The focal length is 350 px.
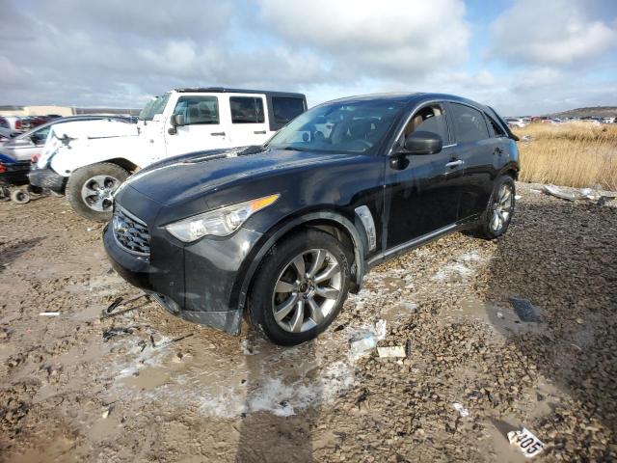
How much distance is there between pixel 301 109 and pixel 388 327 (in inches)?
246

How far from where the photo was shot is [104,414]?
6.52 feet

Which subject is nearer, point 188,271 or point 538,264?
point 188,271

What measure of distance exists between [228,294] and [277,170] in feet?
2.88

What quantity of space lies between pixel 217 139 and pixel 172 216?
483cm

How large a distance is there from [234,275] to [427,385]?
1.35 m

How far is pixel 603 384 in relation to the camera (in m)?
2.16

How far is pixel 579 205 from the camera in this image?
21.1 ft

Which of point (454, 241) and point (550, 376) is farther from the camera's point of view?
point (454, 241)

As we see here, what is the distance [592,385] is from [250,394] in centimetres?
209

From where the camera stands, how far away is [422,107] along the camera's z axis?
319 cm

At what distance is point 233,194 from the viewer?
210 cm

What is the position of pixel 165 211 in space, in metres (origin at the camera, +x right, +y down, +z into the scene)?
(-0.85, -0.12, 2.11)

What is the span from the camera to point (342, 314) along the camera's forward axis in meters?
2.92

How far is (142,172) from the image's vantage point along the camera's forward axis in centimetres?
289

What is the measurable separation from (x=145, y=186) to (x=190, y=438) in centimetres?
161

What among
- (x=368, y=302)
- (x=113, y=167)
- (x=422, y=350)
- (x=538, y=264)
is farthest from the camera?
(x=113, y=167)

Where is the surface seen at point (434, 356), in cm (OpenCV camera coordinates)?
(86, 86, 243)

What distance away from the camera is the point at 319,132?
11.0 ft

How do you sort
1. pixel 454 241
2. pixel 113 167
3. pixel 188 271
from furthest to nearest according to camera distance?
pixel 113 167, pixel 454 241, pixel 188 271

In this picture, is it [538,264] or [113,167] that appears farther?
[113,167]

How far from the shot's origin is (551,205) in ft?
21.1

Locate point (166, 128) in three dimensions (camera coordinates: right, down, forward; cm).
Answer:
(-244, -176, 606)
